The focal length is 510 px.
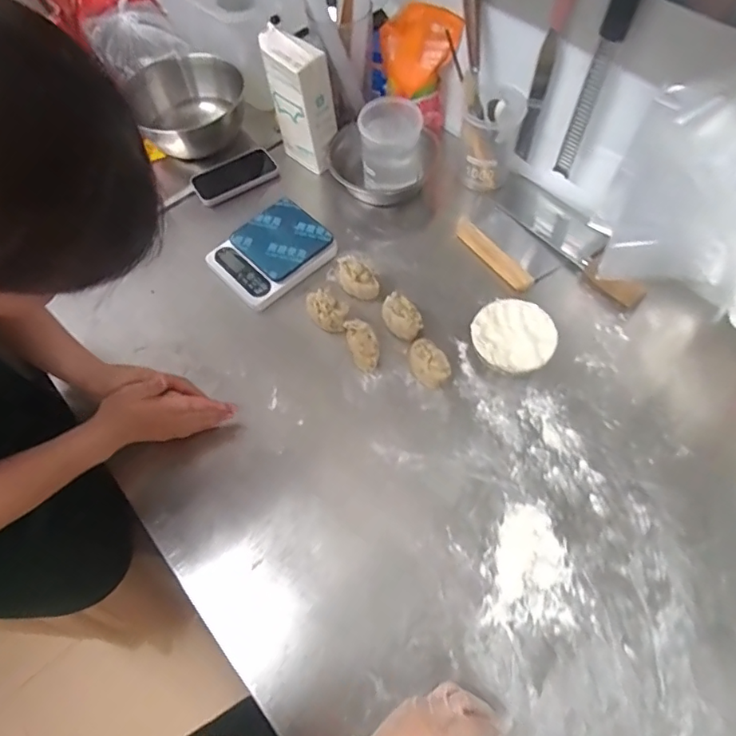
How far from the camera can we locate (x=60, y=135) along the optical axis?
29.8 centimetres

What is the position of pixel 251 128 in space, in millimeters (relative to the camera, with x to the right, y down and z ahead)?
(-216, -446, 950)

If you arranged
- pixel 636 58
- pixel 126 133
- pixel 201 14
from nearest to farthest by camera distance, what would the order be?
1. pixel 126 133
2. pixel 636 58
3. pixel 201 14

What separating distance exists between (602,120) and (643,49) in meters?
0.101

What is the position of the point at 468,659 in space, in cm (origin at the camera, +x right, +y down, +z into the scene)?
(10.9, 31.7, 55.4)

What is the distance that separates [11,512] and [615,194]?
851mm

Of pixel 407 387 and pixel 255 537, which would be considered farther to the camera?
pixel 407 387

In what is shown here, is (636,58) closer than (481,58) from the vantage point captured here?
Yes

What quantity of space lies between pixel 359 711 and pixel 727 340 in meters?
0.712

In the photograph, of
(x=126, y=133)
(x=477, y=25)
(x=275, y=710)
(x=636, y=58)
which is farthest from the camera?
(x=477, y=25)

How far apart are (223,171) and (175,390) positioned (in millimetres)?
495

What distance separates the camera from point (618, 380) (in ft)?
2.249

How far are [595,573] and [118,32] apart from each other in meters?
1.203

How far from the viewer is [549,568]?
1.944ft

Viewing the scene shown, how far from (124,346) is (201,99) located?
519 mm

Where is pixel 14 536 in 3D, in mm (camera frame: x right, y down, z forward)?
(-484, 231, 699)

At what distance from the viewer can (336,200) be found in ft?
3.038

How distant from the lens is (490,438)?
0.668 m

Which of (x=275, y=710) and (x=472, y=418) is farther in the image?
(x=472, y=418)

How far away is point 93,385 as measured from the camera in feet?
2.111

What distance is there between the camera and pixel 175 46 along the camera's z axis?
97.2cm

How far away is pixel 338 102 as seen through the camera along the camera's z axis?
2.987 ft

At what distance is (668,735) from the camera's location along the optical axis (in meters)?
0.513
